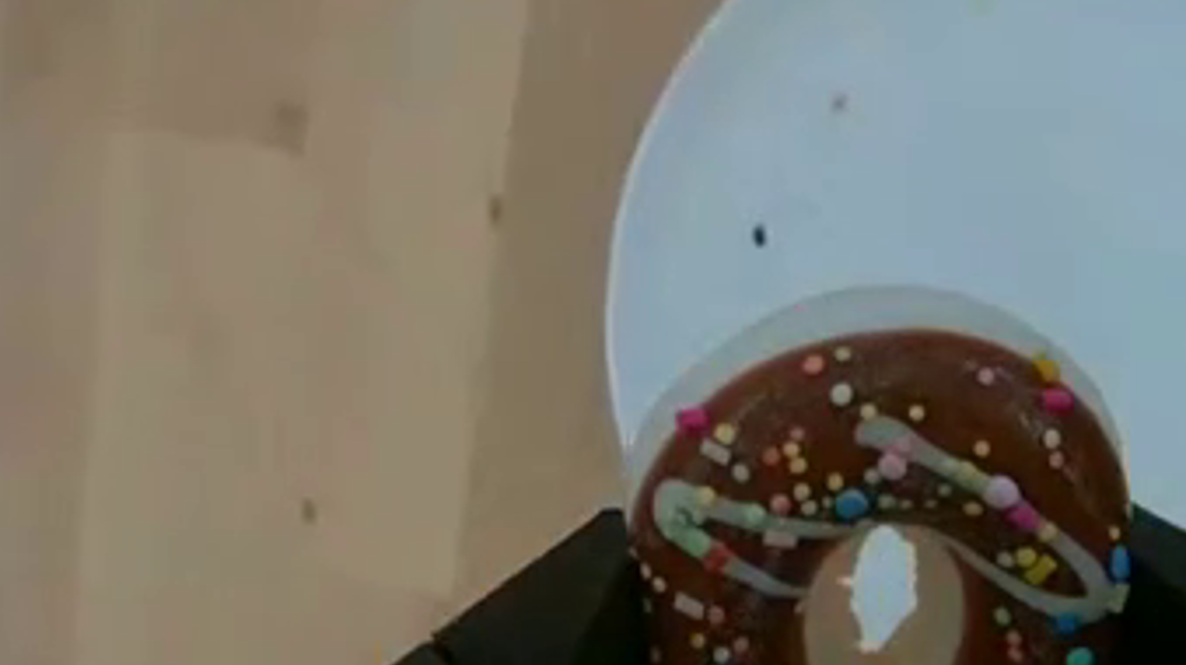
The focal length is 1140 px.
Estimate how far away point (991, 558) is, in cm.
8.9
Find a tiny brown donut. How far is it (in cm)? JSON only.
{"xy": [921, 428], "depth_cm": 8.8}
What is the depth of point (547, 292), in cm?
25.5
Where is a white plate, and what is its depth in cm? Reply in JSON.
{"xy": [1124, 89], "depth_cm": 23.6}
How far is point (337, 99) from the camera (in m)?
0.251
